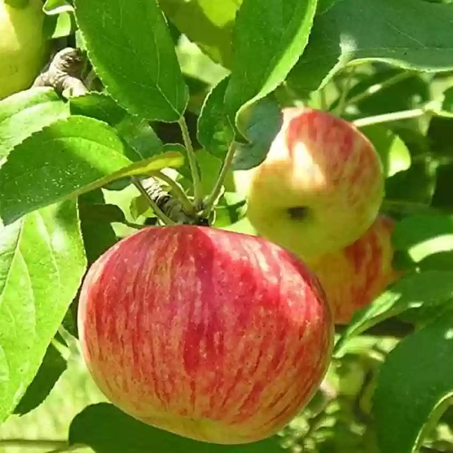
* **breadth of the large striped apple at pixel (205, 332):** 0.078 m
